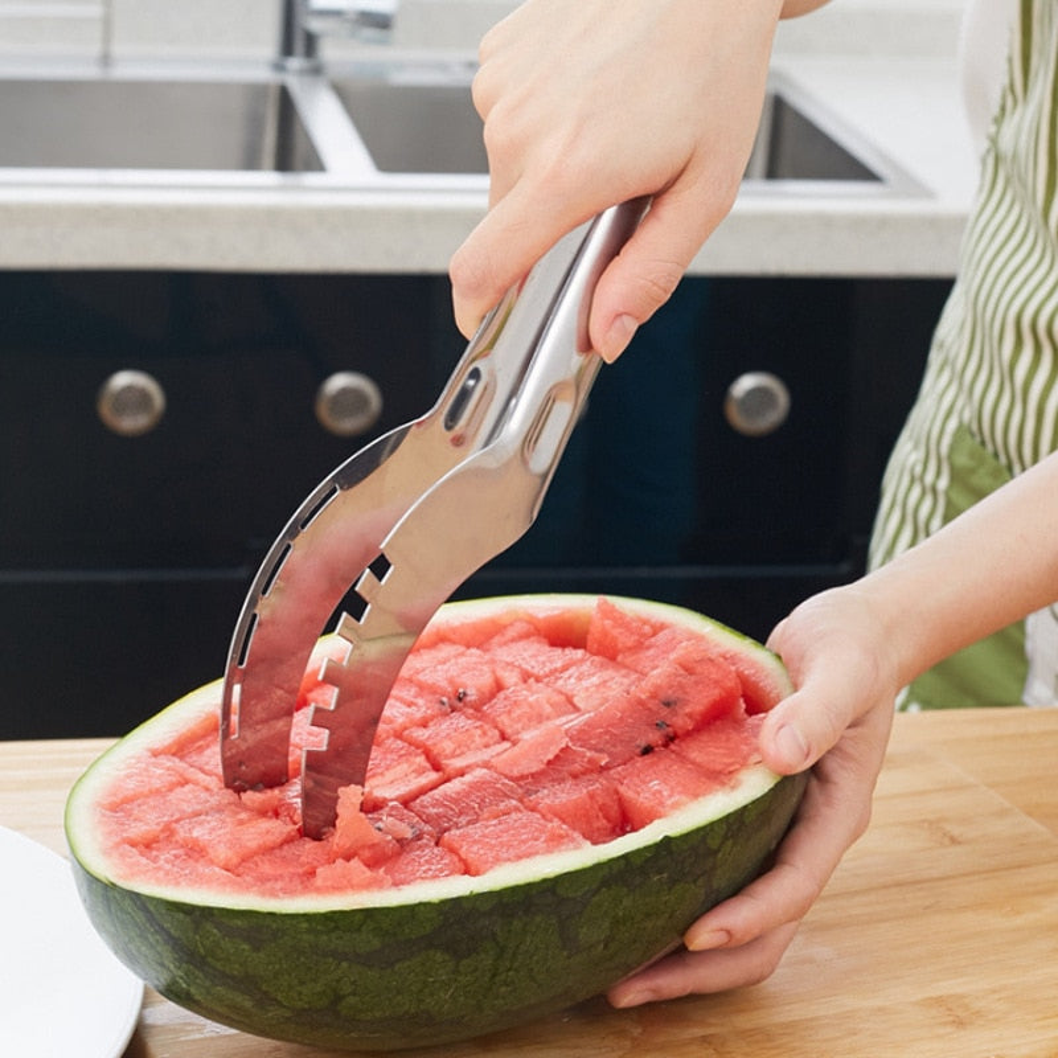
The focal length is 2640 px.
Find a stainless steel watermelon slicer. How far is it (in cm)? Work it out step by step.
Pixel: (411, 525)
Opposite edges: (232, 784), (639, 203)
Size in the image = √((639 - 232)² + (784 - 203)²) = 709 px
Actual size ≈ 21.5 cm
Depth = focal length · actual size / size in the image = 2640 · 21.5 / 709 = 80.1 cm
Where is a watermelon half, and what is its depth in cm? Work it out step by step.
Pixel: (447, 913)
Opposite edges: (103, 934), (802, 780)
Size in the image = √((802 - 103)² + (934 - 780)²) = 716 px
Actual size ≈ 21.5 cm
Depth = focal length · actual size / size in the image = 2640 · 21.5 / 716 = 79.3 cm
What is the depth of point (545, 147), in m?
0.817
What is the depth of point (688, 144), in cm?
82.5
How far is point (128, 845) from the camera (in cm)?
81.0
